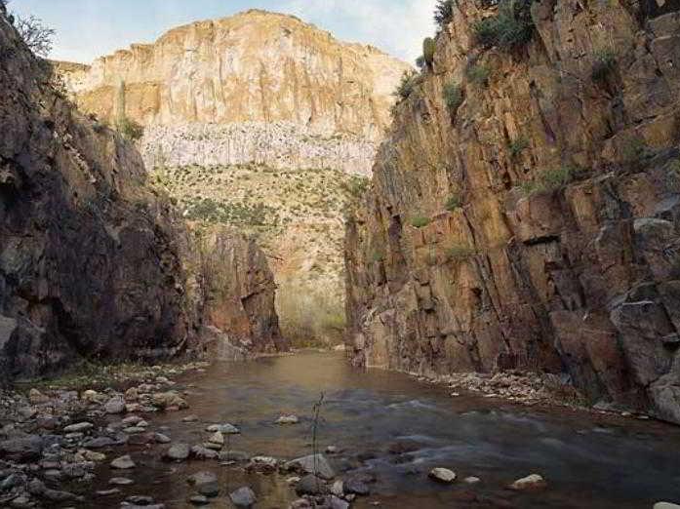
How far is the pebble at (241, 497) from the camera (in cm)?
705.5
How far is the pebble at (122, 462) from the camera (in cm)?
850.0
